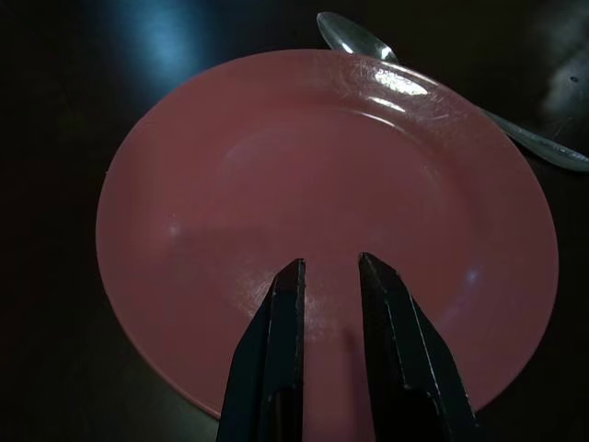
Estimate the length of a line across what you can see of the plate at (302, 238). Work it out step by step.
True span ≈ 20.0 cm
Opposite edges: (103, 186), (551, 305)
Span in the image = √((551 - 103)² + (305 - 186)²) = 464 px
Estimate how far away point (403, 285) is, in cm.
8.8
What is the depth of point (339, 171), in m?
0.200
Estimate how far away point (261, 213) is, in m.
0.183
